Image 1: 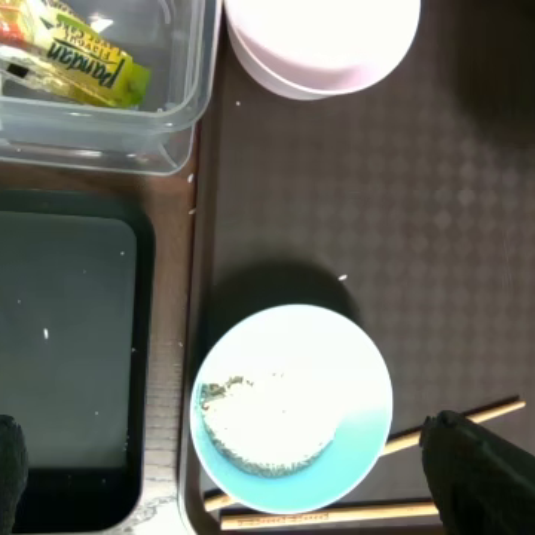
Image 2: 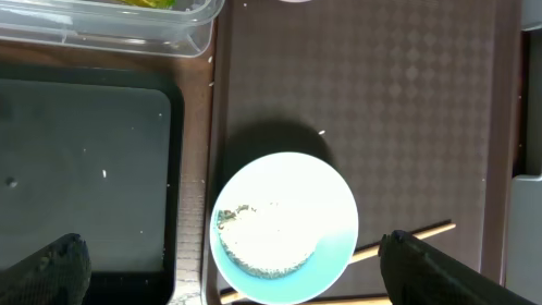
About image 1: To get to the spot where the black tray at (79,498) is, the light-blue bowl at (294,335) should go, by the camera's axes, 0.135 metres left, 0.101 metres down and 0.010 metres back.
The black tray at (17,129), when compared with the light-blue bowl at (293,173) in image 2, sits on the left.
